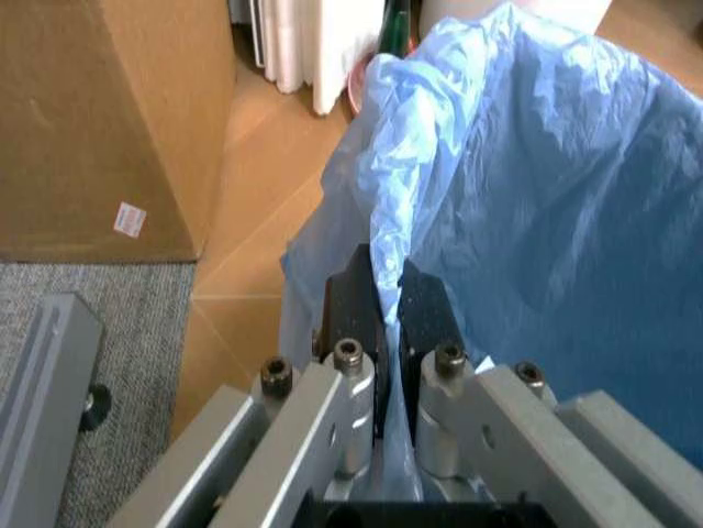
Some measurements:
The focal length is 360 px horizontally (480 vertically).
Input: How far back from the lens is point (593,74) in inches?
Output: 6.2 inches.
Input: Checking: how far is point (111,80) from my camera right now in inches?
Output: 12.2 inches.
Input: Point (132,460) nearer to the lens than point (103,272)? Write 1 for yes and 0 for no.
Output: 1
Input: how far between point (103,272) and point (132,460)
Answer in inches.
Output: 7.9 inches.
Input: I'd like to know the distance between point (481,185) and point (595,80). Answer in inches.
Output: 2.3 inches.
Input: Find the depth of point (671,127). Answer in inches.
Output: 6.4 inches.
